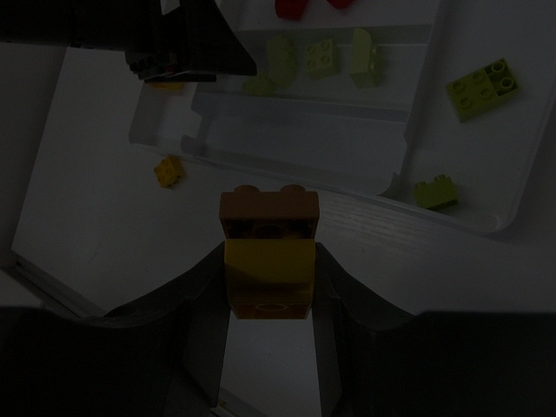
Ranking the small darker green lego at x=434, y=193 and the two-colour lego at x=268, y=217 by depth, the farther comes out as the small darker green lego.
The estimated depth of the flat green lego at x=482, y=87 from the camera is 280 mm.
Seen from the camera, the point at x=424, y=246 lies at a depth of 304 mm.
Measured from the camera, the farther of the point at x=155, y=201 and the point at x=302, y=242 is the point at x=155, y=201.
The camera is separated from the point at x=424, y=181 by 309 mm.
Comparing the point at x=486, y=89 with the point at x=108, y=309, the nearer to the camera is the point at x=486, y=89.
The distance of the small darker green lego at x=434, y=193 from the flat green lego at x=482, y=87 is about 98 mm.
